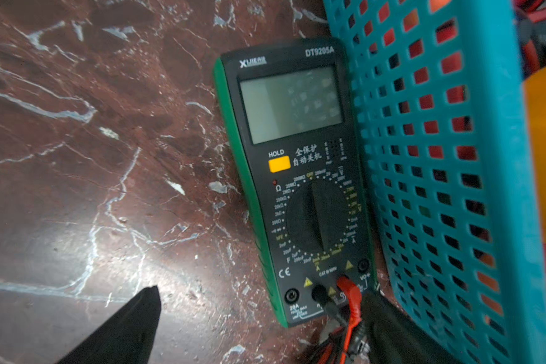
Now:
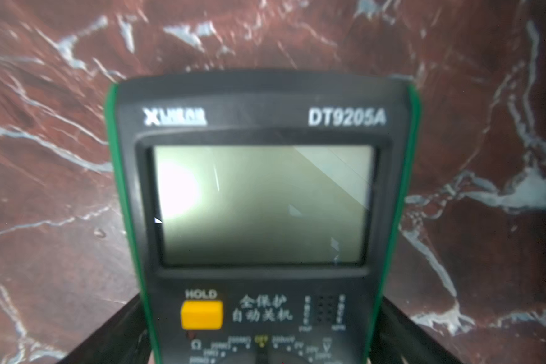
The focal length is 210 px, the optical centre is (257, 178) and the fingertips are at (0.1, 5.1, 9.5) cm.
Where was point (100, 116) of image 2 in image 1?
[58, 80]
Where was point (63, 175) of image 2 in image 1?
[26, 122]
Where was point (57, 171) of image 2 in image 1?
[21, 119]
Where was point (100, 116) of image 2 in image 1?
[58, 79]
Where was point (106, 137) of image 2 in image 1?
[63, 93]
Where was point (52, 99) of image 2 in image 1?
[21, 69]
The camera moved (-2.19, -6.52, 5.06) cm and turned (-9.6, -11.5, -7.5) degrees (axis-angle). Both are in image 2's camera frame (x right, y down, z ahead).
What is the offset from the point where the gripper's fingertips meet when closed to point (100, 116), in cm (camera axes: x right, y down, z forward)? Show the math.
In image 1: (58, 80)
Lens distortion: small, but non-square pixels can throw off triangulation
Depth by eye: about 7.8 cm
Right of the camera = (x - centre x) * depth / focal length = (100 - 257) * 7.8 / 210 = -5.8 cm
Down from the camera = (y - centre y) * depth / focal length = (116 - 178) * 7.8 / 210 = -2.3 cm
From the fingertips = (right, down, depth) - fingertips = (-5.8, -2.3, 7.8) - (0.1, 5.1, 9.5) = (-5.9, -7.4, -1.7) cm
Between the fingers? no
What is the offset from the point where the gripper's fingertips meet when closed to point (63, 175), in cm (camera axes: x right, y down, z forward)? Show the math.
In image 1: (26, 122)
Lens distortion: small
Without the rotation = (26, 122) rotated by (9.6, 11.5, 7.5) degrees = (102, 71)
Parallax in y = 71 - 175 = -104 px
Pixels from centre = 71 - 178 = -107 px
Depth = (focal length * move down - pixels from centre * move ahead) / parallax = (210 * (-6.52) - (-107) * 5.06) / (-104) = (-1369.2 - (-541.42)) / (-104) = -827.78 / (-104) = 8.0 cm
Right of the camera = (x - centre x) * depth / focal length = (63 - 257) * 8.0 / 210 = -7.4 cm
Down from the camera = (y - centre y) * depth / focal length = (175 - 178) * 8.0 / 210 = -0.1 cm
From the fingertips = (right, down, depth) - fingertips = (-7.4, -0.1, 8.0) - (0.1, 5.1, 9.5) = (-7.5, -5.2, -1.5) cm
Between the fingers? no
